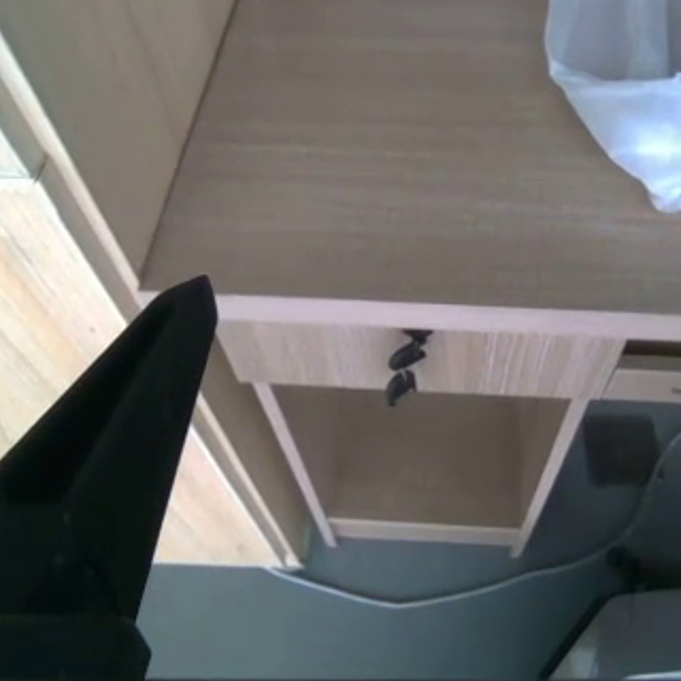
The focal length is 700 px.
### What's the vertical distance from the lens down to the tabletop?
358 millimetres.

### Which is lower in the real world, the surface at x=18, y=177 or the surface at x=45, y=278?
The surface at x=45, y=278.

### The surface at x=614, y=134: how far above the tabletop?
42 millimetres.

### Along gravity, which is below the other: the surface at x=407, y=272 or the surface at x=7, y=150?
The surface at x=407, y=272.

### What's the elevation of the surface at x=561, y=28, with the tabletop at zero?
36 millimetres.

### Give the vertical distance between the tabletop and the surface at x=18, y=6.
178 millimetres.

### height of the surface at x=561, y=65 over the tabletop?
32 millimetres.

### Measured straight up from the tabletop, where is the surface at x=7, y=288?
17 millimetres.

